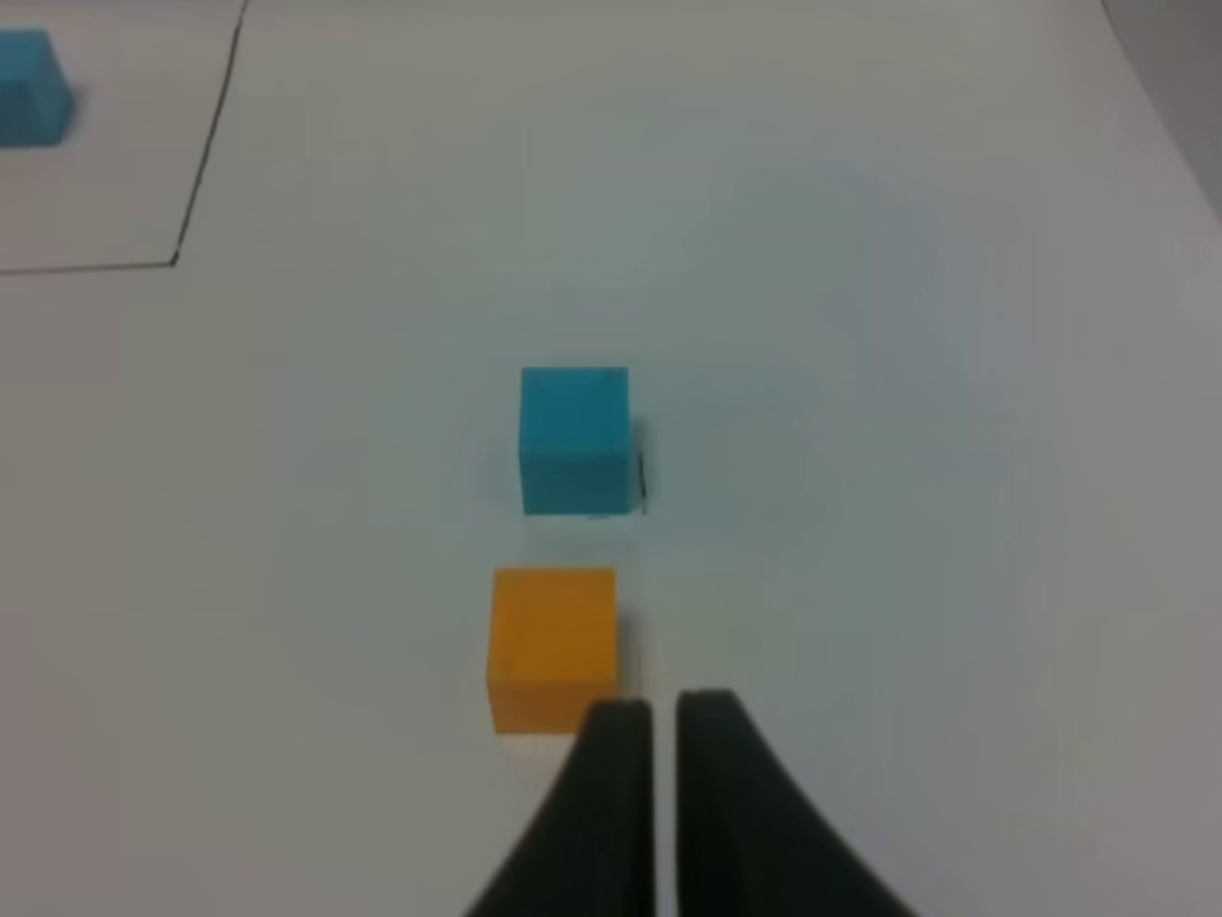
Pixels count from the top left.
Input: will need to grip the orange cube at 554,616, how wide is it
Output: 40 mm
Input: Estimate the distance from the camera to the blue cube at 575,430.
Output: 419 mm
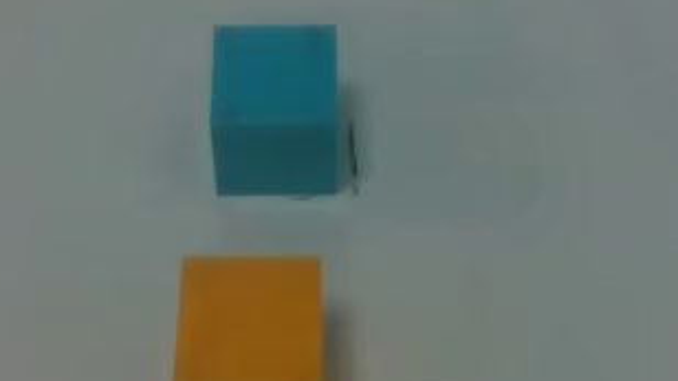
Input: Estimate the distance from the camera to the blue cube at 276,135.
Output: 419 mm
